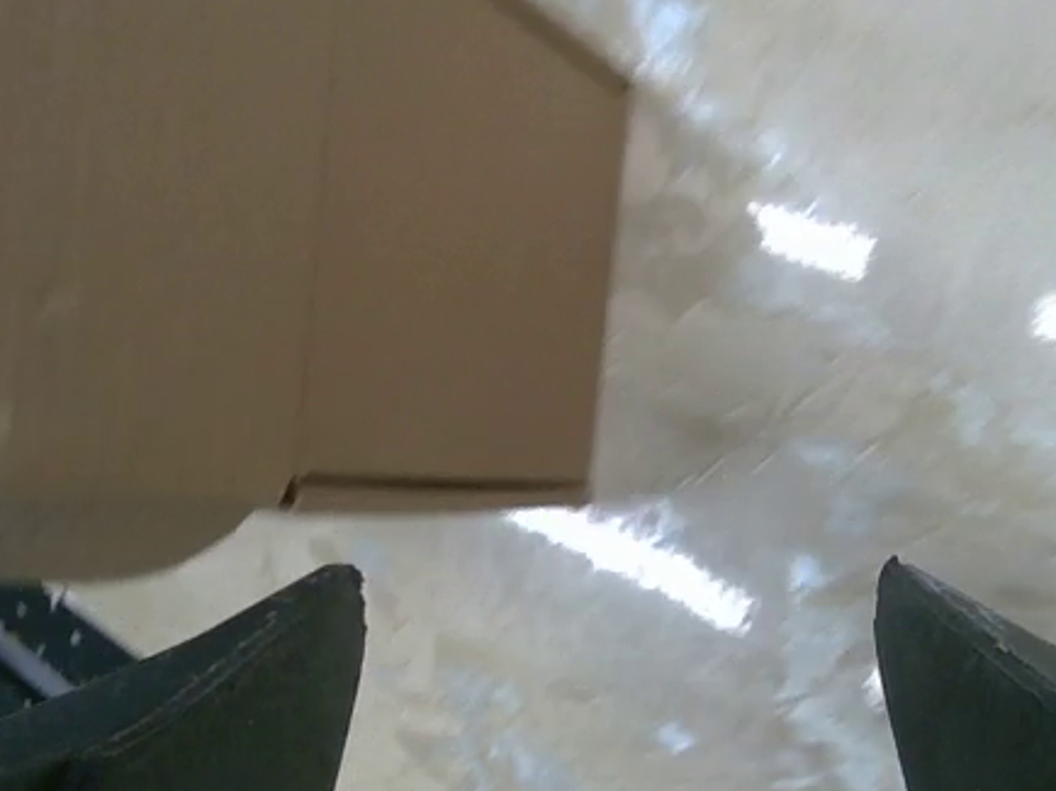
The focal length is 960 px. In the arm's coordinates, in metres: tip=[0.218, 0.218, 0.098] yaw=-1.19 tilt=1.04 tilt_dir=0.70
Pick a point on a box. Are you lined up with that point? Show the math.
Box: pixel (246, 181)
Spot straight below the gripper: (789, 573)
Error right in the image ≈ -0.048 m
Error up in the image ≈ 0.062 m
Image right, in the arm's axes = (cos(yaw), sin(yaw)) = (cos(-1.19), sin(-1.19)) = (0.372, -0.928)
Image up, in the arm's axes = (-sin(yaw), cos(yaw)) = (0.928, 0.372)
Move = error right × image right + error up × image up = -0.048 × (0.372, -0.928) + 0.062 × (0.928, 0.372) = (0.040, 0.068) m
Target = tip + move = (0.218, 0.218) + (0.040, 0.068) = (0.258, 0.286) m
Distance to move = √(0.040² + 0.068²) = 0.079 m
Lined up (within 0.02 m)? 0.079 ≥ 0.02, so no
